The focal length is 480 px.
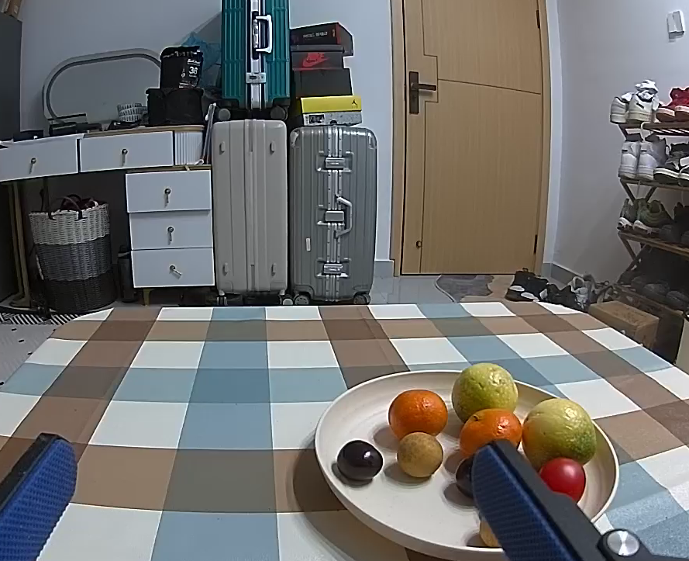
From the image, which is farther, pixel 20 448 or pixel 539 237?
pixel 539 237

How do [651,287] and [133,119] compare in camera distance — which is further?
[133,119]

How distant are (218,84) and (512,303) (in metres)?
2.26

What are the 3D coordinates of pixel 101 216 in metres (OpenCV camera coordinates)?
(-1.164, -0.321, 2.087)

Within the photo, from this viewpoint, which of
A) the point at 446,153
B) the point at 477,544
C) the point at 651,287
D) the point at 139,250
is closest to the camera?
the point at 477,544

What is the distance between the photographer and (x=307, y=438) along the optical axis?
36.9 centimetres

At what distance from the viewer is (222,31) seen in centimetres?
224.7

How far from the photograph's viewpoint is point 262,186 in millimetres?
2262

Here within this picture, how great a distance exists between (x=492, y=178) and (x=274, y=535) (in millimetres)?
3088

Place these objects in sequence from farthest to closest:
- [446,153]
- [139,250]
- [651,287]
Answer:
1. [446,153]
2. [139,250]
3. [651,287]

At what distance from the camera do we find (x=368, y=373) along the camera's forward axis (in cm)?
49.2

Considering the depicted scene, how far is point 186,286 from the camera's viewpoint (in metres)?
2.31

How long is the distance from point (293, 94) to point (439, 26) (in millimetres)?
1109

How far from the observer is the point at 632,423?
39.1 cm

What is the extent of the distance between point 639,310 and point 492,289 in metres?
1.10

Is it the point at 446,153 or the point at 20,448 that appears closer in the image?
the point at 20,448

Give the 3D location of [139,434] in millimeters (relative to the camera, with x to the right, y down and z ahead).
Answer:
(-164, 126, 349)

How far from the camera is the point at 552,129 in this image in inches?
118.88

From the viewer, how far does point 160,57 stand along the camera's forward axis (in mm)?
2200

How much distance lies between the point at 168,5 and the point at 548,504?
2.96m

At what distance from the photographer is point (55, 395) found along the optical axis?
38.6cm

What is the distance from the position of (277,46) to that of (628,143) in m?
1.80

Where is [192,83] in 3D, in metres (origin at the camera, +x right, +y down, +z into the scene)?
(-0.748, -1.022, 2.214)
